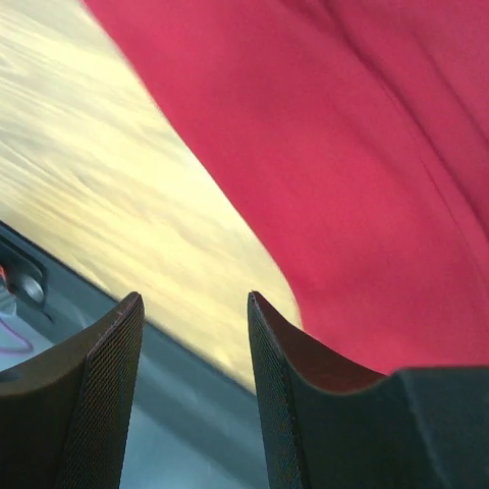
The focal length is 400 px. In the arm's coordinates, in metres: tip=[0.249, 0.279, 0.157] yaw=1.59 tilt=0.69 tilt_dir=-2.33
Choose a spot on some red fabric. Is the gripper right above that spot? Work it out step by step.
Red fabric: at (362, 127)
Spot straight below the gripper: (310, 199)
Offset right in the picture ≈ 0.027 m
Offset up in the picture ≈ 0.047 m
Picture right, in the arm's axes = (cos(yaw), sin(yaw)) = (cos(1.59), sin(1.59)) = (-0.019, 1.000)
Picture up, in the arm's axes = (-sin(yaw), cos(yaw)) = (-1.000, -0.019)
Move = offset right × picture right + offset up × picture up = 0.027 × (-0.019, 1.000) + 0.047 × (-1.000, -0.019) = (-0.048, 0.026) m
New position = tip + move = (0.249, 0.279) + (-0.048, 0.026) = (0.201, 0.305) m
Distance to move = √((-0.048)² + 0.026²) = 0.055 m
Lined up (within 0.02 m)? 0.055 ≥ 0.02, so no
